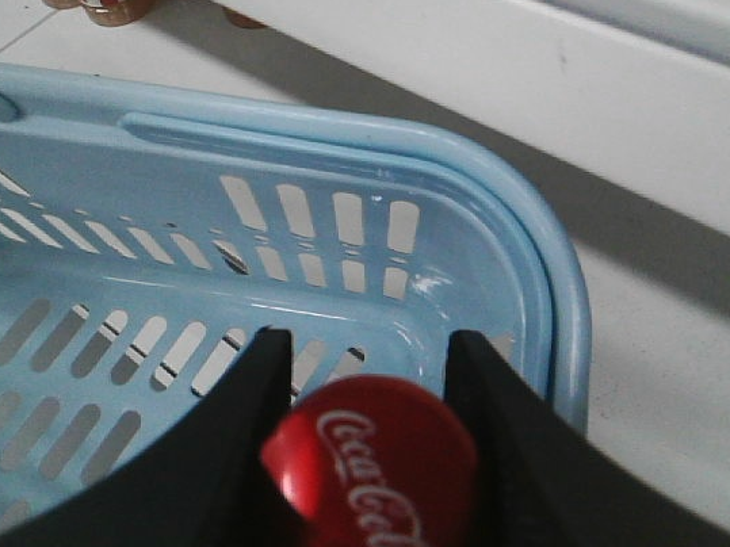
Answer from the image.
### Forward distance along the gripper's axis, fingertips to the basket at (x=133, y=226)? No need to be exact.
Approximately 6 inches.

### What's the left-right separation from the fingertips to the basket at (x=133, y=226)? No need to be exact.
That's 4 inches left.

